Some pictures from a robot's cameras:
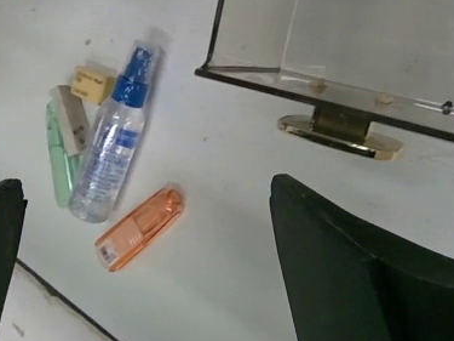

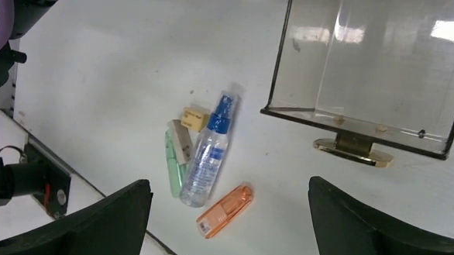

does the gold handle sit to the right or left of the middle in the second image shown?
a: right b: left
a

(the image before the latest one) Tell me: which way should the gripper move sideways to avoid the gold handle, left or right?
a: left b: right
a

